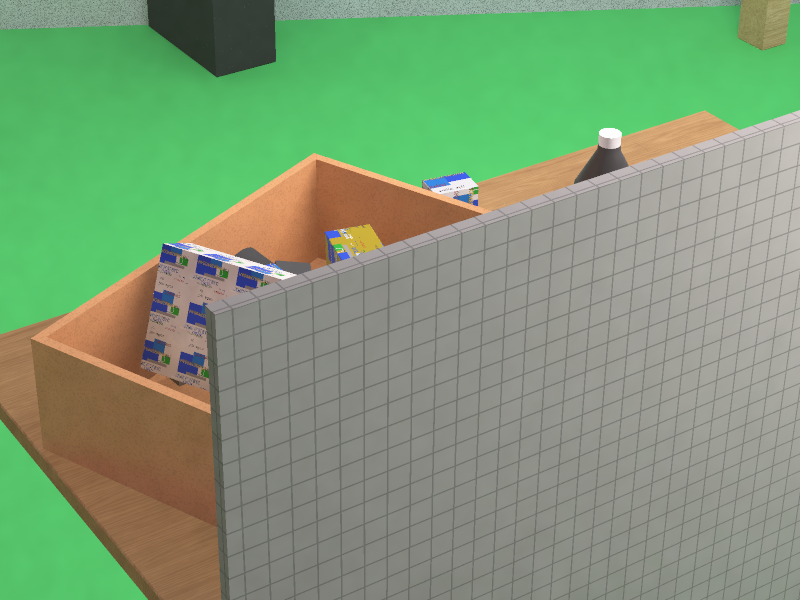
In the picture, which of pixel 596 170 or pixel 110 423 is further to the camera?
pixel 596 170

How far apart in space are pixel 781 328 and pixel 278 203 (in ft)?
2.544

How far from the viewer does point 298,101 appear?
5.382m

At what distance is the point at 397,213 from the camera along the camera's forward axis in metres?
2.712

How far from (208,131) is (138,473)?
9.715 ft

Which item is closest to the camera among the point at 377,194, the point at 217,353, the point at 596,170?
the point at 217,353

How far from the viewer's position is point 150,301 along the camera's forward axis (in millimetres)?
2514

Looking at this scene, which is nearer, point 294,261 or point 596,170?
point 596,170

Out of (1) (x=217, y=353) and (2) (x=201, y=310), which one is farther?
(2) (x=201, y=310)

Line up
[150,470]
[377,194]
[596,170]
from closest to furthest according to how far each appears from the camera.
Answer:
[150,470] → [596,170] → [377,194]

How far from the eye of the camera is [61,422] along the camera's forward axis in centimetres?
238.8

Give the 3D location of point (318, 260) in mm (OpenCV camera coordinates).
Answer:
(-122, -59, 2836)

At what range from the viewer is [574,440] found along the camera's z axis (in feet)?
7.134

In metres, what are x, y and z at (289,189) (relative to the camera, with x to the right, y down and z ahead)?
(-0.159, -0.159, 2.719)

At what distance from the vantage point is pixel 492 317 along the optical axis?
2003mm

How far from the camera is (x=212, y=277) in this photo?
2437 mm

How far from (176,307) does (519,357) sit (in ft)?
1.946

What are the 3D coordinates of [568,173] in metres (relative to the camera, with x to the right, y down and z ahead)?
(0.275, -0.206, 3.082)

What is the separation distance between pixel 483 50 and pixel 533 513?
363.4 cm

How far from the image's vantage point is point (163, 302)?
2.480 meters

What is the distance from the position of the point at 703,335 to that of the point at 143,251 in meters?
2.645

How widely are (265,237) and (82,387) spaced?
1.530 ft

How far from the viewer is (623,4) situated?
234.16 inches
